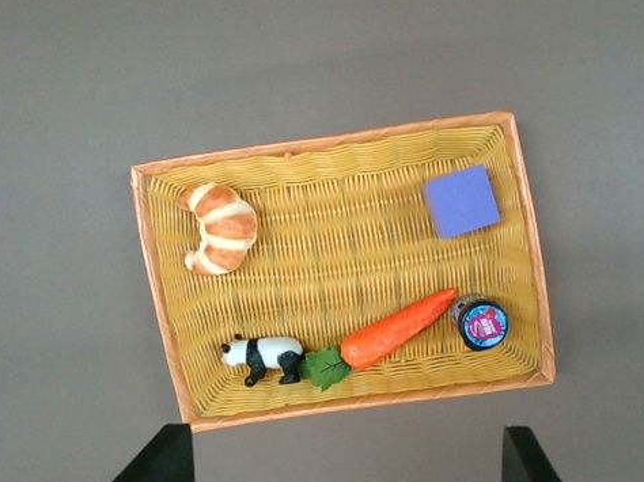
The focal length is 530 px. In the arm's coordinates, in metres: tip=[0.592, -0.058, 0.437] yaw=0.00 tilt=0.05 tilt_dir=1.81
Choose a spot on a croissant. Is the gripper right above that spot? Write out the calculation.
Croissant: pixel (227, 217)
Where the gripper would land: (377, 299)
Gap right in the image ~ -0.154 m
Gap up in the image ~ 0.093 m
Image right, in the arm's axes = (cos(yaw), sin(yaw)) = (cos(0.00), sin(0.00)) = (1.000, 0.000)
Image up, in the arm's axes = (-sin(yaw), cos(yaw)) = (0.000, 1.000)
Move = gap right * image right + gap up * image up = -0.154 * (1.000, 0.000) + 0.093 * (0.000, 1.000) = (-0.154, 0.093) m
Goal = tip + move = (0.592, -0.058) + (-0.154, 0.093) = (0.438, 0.035) m
Length of the move = sqrt((-0.154)**2 + 0.093**2) = 0.180 m
Lined up (within 0.02 m)? 0.180 >= 0.02, so no
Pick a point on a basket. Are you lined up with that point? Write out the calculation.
Basket: pixel (347, 251)
Where the gripper would land: (377, 299)
Gap right in the image ~ -0.034 m
Gap up in the image ~ 0.054 m
Image right, in the arm's axes = (cos(yaw), sin(yaw)) = (cos(0.00), sin(0.00)) = (1.000, 0.000)
Image up, in the arm's axes = (-sin(yaw), cos(yaw)) = (0.000, 1.000)
Move = gap right * image right + gap up * image up = -0.034 * (1.000, 0.000) + 0.054 * (0.000, 1.000) = (-0.034, 0.054) m
Goal = tip + move = (0.592, -0.058) + (-0.034, 0.054) = (0.558, -0.004) m
Length of the move = sqrt((-0.034)**2 + 0.054**2) = 0.064 m
Lined up (within 0.02 m)? 0.064 >= 0.02, so no
